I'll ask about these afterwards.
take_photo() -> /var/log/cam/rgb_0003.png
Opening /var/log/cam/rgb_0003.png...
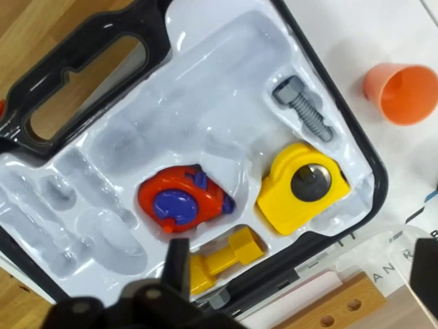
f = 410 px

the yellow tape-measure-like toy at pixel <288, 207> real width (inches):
2.5
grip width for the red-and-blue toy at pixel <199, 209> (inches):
2.3
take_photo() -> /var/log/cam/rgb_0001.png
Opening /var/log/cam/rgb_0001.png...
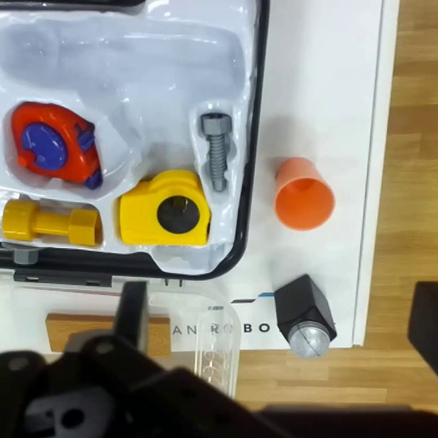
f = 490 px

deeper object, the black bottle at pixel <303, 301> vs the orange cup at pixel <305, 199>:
black bottle
